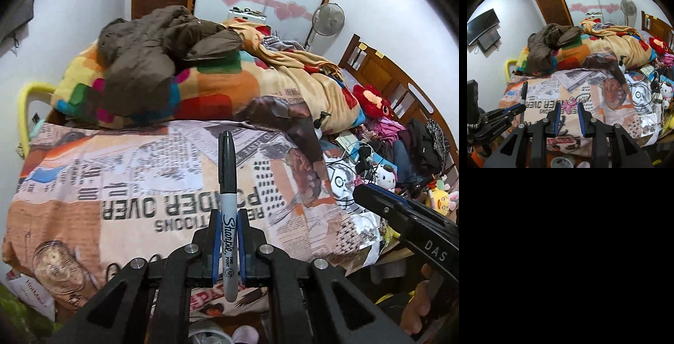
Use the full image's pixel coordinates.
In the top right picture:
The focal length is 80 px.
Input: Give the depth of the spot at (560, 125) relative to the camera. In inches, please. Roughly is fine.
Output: 12 inches.
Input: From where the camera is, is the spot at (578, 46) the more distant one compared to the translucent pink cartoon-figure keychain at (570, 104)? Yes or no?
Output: Yes.
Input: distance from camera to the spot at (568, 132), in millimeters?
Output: 289 millimeters.
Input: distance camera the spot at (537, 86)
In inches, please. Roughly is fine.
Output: 20 inches.
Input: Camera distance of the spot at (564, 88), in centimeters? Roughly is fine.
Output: 42 centimeters.
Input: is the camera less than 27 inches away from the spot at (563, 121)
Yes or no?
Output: Yes.
